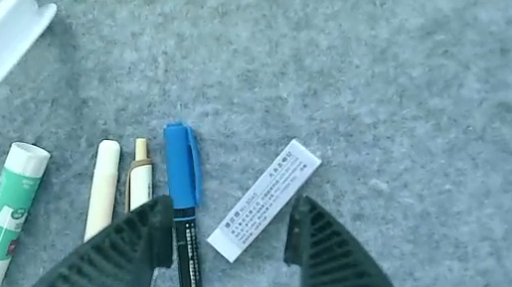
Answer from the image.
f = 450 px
What's the distance between the cream pen at pixel (102, 200) and the blue pen at pixel (182, 161)?
a) 8 cm b) 5 cm
b

The printed label length? No need to be exact.
6 cm

depth from camera for the printed label
a) 19 cm b) 4 cm c) 11 cm d) 6 cm
a

Judging from the image, how far is the beige pen at pixel (139, 180) from the printed label at pixel (263, 199)?
a) 6 cm b) 3 cm c) 1 cm
a

Is the printed label more than 3.5 cm in width?
a) Yes b) No
b

